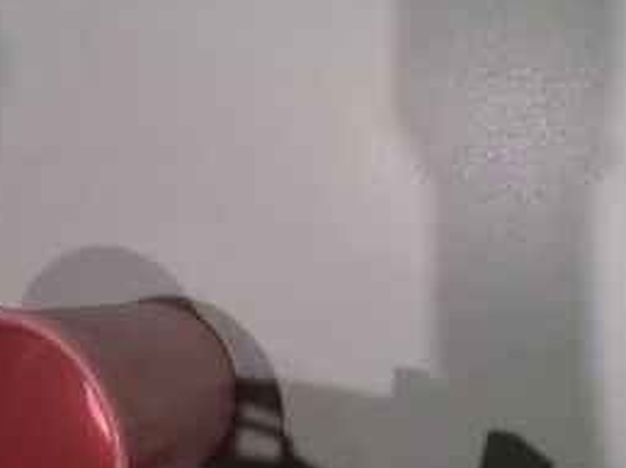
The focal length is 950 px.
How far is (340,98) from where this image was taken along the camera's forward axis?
268 mm

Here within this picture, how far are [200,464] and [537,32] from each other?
153mm

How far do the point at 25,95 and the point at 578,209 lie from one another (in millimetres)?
170

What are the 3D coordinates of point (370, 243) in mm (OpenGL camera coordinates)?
(15, -3, -267)

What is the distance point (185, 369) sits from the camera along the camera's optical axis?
24.9 centimetres

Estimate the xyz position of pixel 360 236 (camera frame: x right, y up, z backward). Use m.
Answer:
(0.012, -0.001, -0.268)

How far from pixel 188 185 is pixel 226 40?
44 mm

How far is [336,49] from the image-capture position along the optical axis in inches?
10.57

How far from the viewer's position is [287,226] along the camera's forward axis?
274 mm

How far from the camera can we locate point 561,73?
251mm

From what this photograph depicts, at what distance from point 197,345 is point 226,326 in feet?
0.062

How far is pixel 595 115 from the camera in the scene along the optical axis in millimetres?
249

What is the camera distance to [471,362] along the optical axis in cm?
26.0

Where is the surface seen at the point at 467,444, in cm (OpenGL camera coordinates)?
(3.9, -5.6, -26.1)

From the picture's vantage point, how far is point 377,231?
0.874 ft

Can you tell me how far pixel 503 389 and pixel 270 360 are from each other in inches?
2.52

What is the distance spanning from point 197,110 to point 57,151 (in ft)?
0.168

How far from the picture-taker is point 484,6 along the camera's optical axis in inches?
10.08
